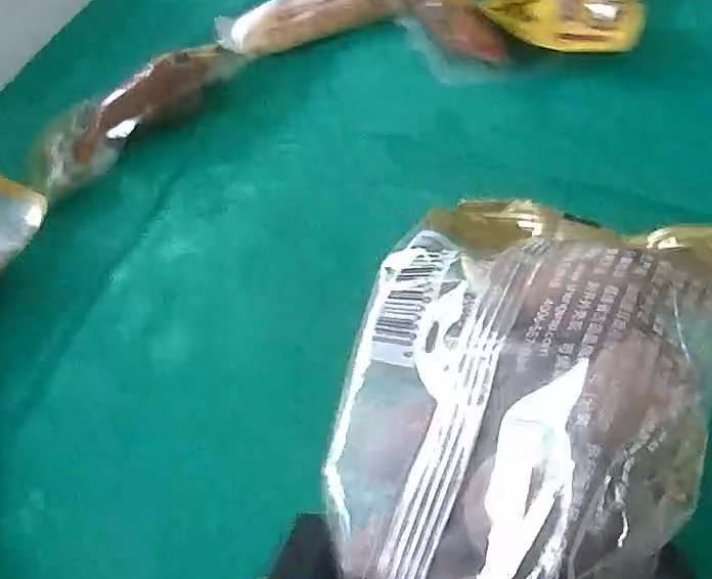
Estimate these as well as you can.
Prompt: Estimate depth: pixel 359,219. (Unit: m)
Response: 0.217m.

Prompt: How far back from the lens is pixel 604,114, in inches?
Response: Depth: 8.6in.

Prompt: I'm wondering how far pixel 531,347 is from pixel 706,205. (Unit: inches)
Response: ~5.1in

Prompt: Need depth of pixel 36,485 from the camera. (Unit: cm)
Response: 19.2cm.

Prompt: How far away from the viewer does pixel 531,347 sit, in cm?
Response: The depth is 9.3cm.

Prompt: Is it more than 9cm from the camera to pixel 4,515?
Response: Yes.

